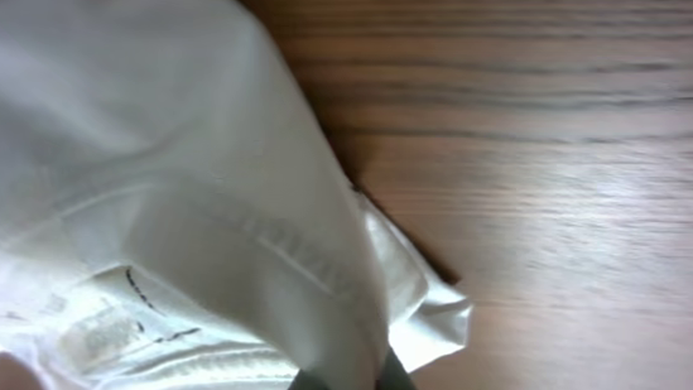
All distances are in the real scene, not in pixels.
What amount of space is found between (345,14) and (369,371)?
0.08 metres

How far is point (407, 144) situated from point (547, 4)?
5.0cm

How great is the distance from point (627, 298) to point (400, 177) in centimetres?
9.8

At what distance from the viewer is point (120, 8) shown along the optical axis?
0.11 meters

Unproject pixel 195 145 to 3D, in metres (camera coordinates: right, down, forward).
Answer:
(-0.042, -0.014, 0.114)

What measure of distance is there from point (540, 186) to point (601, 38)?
0.145 ft

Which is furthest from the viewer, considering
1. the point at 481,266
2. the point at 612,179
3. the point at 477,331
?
the point at 477,331

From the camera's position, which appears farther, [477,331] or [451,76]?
[477,331]

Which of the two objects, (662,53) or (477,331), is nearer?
(662,53)

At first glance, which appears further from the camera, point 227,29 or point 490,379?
point 490,379

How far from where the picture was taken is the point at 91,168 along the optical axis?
112 millimetres

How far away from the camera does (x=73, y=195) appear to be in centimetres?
11.1

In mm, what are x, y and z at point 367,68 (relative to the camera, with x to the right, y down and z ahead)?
(6, -34, 112)

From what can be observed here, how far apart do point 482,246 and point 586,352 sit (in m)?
0.08

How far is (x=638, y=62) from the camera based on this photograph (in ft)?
0.33

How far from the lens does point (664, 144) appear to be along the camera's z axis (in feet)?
0.37

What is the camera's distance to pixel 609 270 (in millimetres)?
141

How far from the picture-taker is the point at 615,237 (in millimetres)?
133

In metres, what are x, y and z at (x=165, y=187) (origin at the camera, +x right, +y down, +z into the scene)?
(-0.049, -0.002, 0.111)

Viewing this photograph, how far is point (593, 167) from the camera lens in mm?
120

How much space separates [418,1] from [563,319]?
0.432ft

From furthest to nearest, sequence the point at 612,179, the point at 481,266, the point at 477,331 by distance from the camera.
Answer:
the point at 477,331, the point at 481,266, the point at 612,179

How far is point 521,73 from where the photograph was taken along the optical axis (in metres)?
0.11
